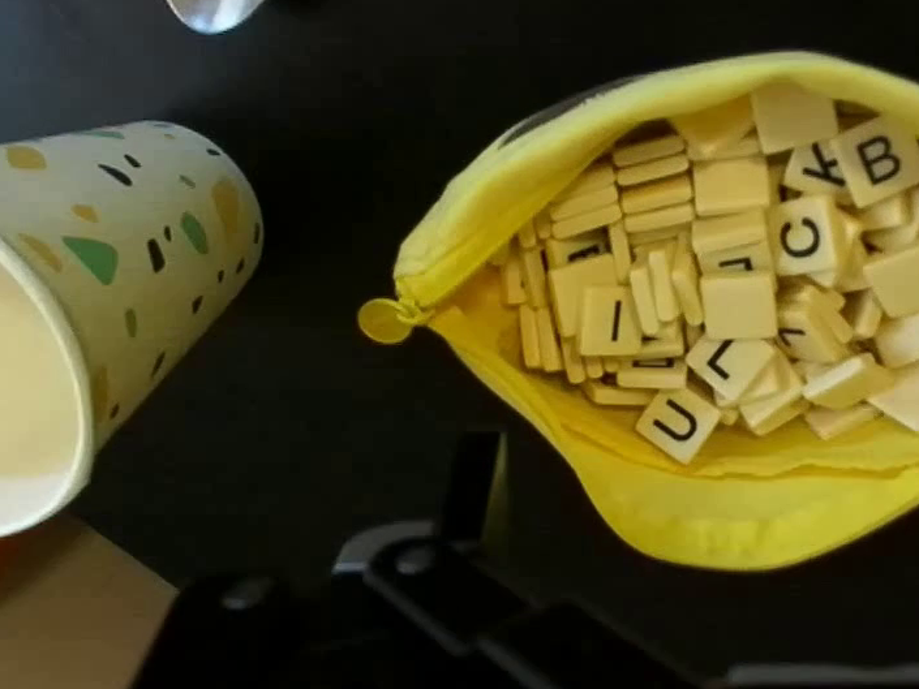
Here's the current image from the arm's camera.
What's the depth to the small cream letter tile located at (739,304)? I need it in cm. 24.8 centimeters.
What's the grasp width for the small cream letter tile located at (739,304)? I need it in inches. 0.7 inches.
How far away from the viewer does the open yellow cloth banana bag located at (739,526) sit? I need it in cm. 25.1 centimeters.
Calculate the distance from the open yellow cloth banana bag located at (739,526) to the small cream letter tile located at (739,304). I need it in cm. 5.9 centimeters.
